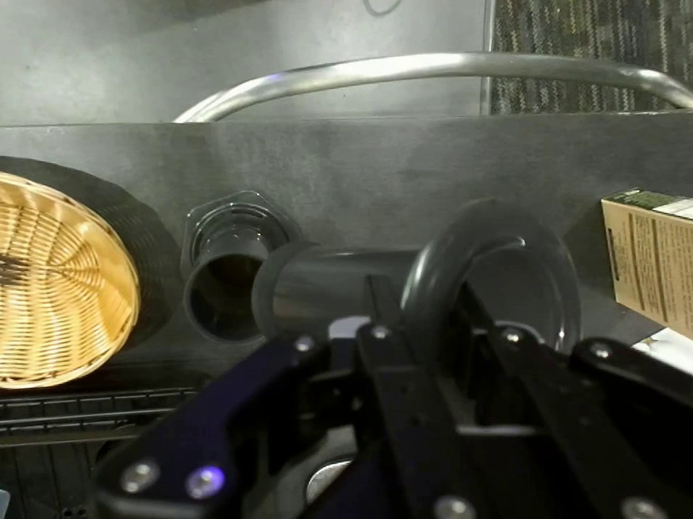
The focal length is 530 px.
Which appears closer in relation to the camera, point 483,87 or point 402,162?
point 402,162

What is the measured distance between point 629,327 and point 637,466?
1.644 feet

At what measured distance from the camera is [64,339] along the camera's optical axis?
0.409 m

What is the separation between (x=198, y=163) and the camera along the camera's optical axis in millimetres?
415

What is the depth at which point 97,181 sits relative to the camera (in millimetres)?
406

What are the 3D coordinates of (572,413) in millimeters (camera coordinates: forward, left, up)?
(94, -39, -27)

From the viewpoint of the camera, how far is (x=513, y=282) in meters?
0.183

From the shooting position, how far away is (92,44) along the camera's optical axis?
3.567ft

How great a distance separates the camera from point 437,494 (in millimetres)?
71

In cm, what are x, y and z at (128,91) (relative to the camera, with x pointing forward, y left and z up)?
(112.0, 46.9, 36.3)

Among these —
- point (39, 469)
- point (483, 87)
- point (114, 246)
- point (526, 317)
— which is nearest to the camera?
point (526, 317)

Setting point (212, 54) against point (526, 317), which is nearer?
point (526, 317)

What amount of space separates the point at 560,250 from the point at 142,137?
13.01 inches

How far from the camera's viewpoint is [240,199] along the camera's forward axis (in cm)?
42.5

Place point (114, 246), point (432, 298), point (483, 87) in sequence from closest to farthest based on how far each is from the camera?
1. point (432, 298)
2. point (114, 246)
3. point (483, 87)

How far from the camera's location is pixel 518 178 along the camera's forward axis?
18.35 inches

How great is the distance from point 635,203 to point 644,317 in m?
0.137

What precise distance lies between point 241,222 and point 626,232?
0.323 metres

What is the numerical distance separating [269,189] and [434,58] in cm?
22.1

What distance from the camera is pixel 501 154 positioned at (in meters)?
0.458

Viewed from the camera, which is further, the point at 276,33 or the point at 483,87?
the point at 483,87

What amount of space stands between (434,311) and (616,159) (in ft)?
1.312

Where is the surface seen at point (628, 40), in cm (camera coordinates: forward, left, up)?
(132.7, -68.9, 53.7)
